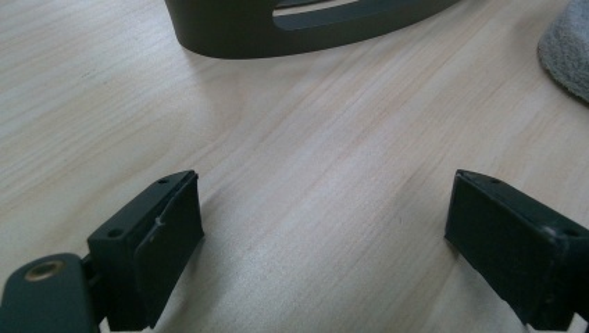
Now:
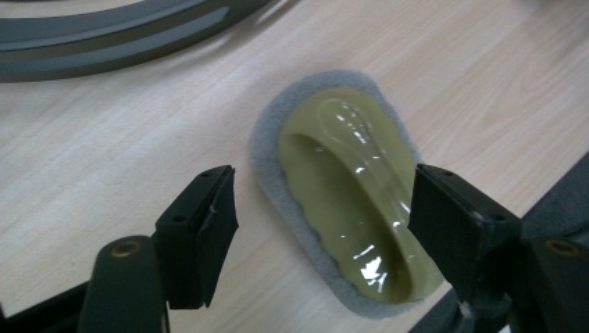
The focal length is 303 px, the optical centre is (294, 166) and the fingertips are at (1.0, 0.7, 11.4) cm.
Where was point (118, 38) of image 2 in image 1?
out of view
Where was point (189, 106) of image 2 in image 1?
[462, 51]
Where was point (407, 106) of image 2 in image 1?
out of view
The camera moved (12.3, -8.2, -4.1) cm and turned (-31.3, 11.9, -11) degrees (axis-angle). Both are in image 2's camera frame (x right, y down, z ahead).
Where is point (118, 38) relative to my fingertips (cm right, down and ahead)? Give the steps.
Match in image 1: out of view, so can't triangulate
Depth ≈ 11.8 cm
Right of the camera = (x − centre x) × depth ÷ focal length = (118 − 294) × 11.8 ÷ 303 = -6.9 cm
Down from the camera = (y − centre y) × depth ÷ focal length = (38 − 166) × 11.8 ÷ 303 = -5.0 cm
From the fingertips = (right, down, depth) − fingertips = (-6.9, -5.0, 11.8) − (1.0, 0.7, 11.4) = (-7.9, -5.7, 0.4) cm
Between the fingers? no
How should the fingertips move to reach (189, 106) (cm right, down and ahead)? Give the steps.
Match in image 1: (462, 51)
Lens distortion: small
With the camera's turn undone = (462, 51) rotated by (31.3, -11.9, 11) degrees = (479, -136)
Disparity in x = 479 − 189 = 290 px
Pixels from centre = 479 − 294 = 185 px
Depth = (focal length × move right − pixels from centre × move ahead) ÷ disparity = (303 × 12.3 − 185 × (-4.1)) ÷ 290 = (3726.9 − (-758.5)) ÷ 290 = 4485.4 ÷ 290 = 15.5 cm
Right of the camera = (x − centre x) × depth ÷ focal length = (189 − 294) × 15.5 ÷ 303 = -5.4 cm
Down from the camera = (y − centre y) × depth ÷ focal length = (106 − 166) × 15.5 ÷ 303 = -3.1 cm
From the fingertips = (right, down, depth) − fingertips = (-5.4, -3.1, 15.5) − (1.0, 0.7, 11.4) = (-6.4, -3.8, 4.1) cm
Between the fingers? no
